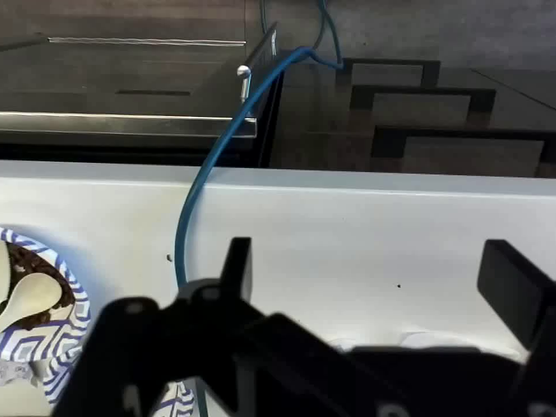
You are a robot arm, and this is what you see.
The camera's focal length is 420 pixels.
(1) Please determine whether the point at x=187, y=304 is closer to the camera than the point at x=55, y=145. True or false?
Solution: true
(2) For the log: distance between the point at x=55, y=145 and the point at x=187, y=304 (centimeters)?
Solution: about 37.5 centimetres
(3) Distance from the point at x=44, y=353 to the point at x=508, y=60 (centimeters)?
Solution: about 115.6 centimetres
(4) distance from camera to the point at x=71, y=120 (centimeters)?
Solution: about 41.7 centimetres
